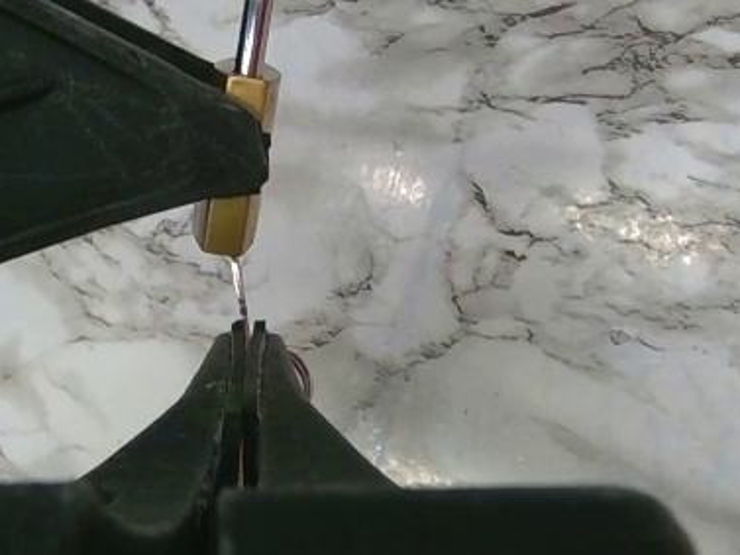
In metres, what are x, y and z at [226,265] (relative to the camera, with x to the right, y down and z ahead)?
(-0.054, -0.004, 0.285)

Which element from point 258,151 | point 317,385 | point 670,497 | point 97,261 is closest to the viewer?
point 258,151

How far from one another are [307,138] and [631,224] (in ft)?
0.37

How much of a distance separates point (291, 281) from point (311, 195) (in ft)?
0.10

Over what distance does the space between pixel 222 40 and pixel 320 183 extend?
78 millimetres

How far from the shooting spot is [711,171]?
211 millimetres

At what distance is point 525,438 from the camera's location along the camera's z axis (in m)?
0.23

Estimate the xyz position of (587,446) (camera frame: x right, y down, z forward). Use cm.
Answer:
(5.9, 4.6, 22.0)

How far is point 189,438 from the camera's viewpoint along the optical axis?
0.09m

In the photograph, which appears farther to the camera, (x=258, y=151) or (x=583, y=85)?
(x=583, y=85)

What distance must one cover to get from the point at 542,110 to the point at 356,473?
0.571ft

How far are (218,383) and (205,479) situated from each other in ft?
0.12

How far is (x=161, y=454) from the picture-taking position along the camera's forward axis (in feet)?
0.29

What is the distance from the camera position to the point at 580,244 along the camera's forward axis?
226mm

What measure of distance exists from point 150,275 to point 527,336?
0.503 feet

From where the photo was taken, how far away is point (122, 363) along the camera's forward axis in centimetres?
30.7

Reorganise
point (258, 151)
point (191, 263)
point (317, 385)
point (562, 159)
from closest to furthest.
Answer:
point (258, 151), point (562, 159), point (317, 385), point (191, 263)

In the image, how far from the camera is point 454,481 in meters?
0.24

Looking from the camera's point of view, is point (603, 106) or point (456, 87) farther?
point (456, 87)

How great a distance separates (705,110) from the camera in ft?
0.70

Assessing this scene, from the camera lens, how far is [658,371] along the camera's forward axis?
0.700 feet

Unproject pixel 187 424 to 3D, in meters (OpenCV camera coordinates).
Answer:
(-0.024, 0.019, 0.098)

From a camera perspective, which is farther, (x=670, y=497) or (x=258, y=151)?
(x=670, y=497)
